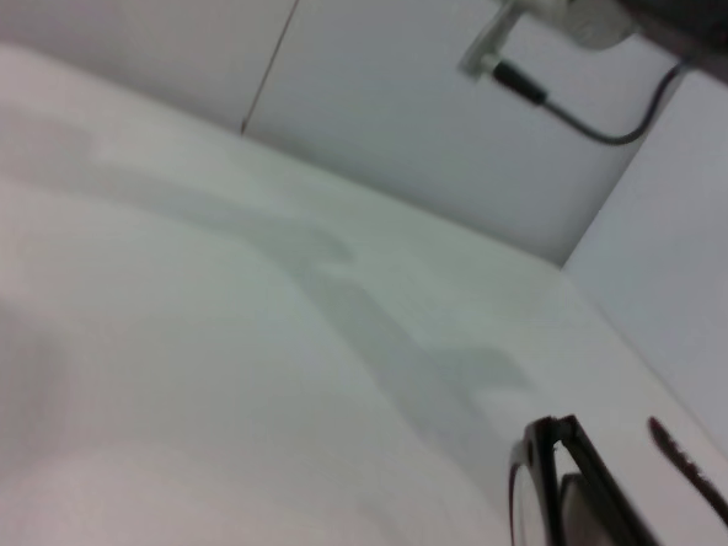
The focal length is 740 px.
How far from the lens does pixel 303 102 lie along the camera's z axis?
60.9cm

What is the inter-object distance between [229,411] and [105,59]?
352mm

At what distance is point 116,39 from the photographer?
0.54 meters

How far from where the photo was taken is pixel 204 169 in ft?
1.64

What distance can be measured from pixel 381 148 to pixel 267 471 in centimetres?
41.6

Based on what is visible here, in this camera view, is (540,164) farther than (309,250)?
Yes

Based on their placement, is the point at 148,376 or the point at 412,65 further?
the point at 412,65

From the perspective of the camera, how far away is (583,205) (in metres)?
0.74

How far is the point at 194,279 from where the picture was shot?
372mm

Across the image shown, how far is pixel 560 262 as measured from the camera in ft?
2.52

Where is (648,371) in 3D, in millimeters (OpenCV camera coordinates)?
(227, 79, 597)

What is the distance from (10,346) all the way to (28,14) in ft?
1.12

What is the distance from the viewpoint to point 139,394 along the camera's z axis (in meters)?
0.28

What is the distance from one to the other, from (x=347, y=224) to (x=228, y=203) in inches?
4.16

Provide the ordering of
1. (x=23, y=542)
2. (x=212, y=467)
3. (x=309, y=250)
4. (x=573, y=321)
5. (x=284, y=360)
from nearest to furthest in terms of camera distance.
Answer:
(x=23, y=542)
(x=212, y=467)
(x=284, y=360)
(x=309, y=250)
(x=573, y=321)

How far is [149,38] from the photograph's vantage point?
1.804ft

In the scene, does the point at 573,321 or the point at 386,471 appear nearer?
the point at 386,471

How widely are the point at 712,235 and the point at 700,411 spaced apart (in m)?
0.14

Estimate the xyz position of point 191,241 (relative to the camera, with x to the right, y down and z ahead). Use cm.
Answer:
(-9.3, -1.7, 40.4)

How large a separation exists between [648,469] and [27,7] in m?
0.51

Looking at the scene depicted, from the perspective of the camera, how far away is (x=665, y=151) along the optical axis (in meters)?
0.69

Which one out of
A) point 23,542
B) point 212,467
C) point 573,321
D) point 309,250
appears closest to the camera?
point 23,542

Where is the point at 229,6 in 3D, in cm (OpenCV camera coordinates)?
(-9.9, -19.7, 55.4)
